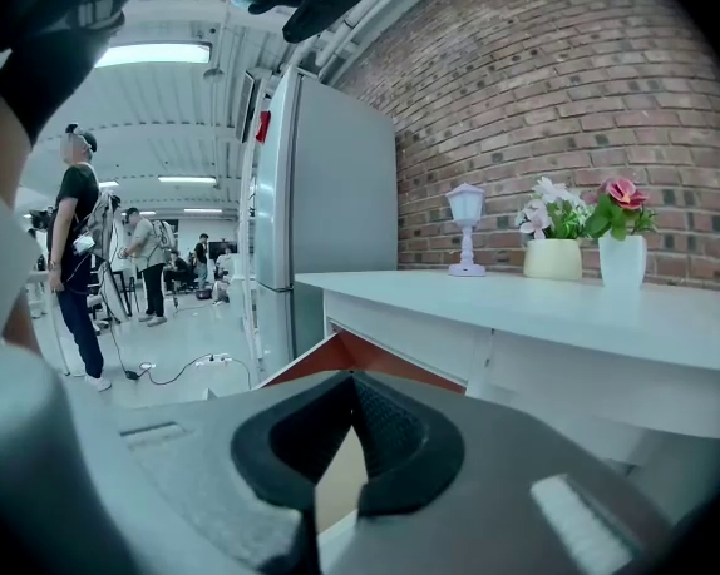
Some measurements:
Where in the image can you see a lamp?
Answer: <464, 226>
Which is farther away in this picture, the spot at <193, 197> or the spot at <259, 371>?
Answer: The spot at <193, 197>.
